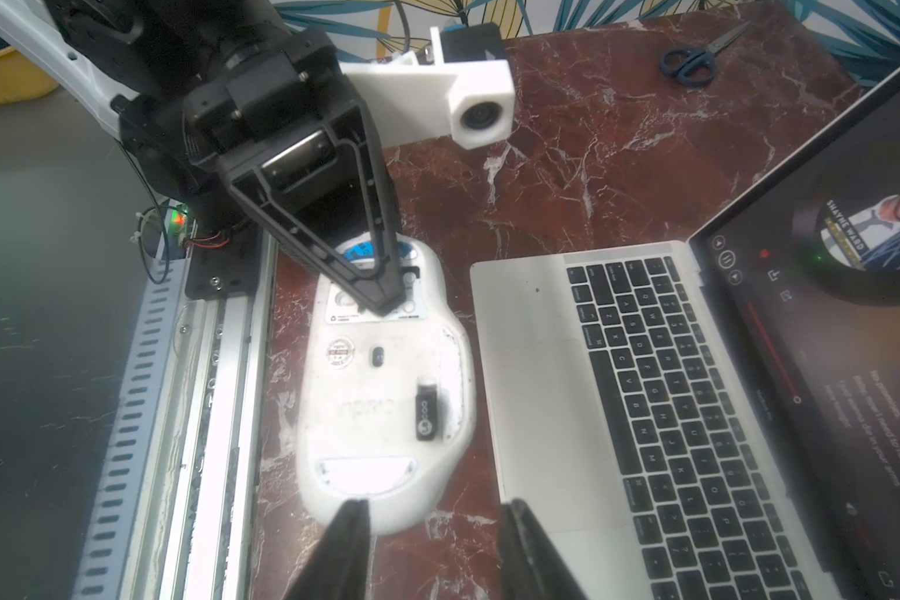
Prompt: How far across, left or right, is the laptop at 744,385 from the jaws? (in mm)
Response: Should be 255 millimetres to the right.

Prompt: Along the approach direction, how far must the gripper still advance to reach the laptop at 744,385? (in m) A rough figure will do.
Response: Close to 0.20 metres.

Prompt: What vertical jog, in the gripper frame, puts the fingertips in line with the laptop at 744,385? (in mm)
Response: It's 117 millimetres down.

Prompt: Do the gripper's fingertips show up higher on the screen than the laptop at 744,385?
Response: No.

